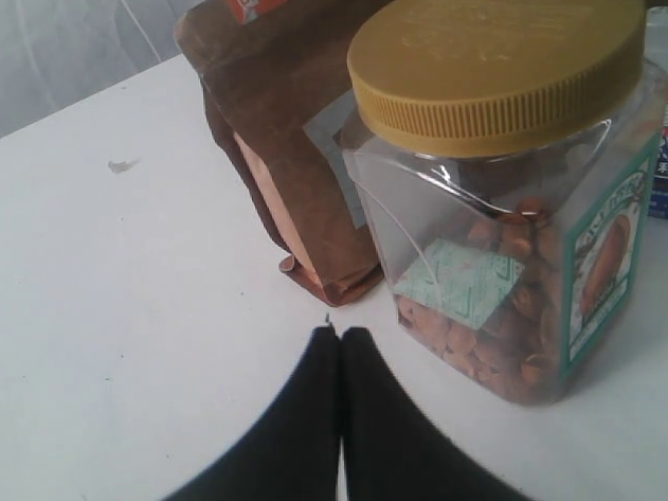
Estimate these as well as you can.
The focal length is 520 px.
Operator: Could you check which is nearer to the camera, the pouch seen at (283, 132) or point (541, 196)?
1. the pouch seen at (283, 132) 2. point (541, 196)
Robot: 2. point (541, 196)
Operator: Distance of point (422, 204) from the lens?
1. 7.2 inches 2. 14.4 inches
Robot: 1. 7.2 inches
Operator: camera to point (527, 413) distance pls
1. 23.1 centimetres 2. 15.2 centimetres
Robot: 1. 23.1 centimetres
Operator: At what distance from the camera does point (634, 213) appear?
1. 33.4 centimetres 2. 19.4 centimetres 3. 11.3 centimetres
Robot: 2. 19.4 centimetres
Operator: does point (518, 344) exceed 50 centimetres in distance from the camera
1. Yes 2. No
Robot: 2. No
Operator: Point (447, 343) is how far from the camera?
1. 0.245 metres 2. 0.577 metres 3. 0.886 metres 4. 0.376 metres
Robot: 1. 0.245 metres
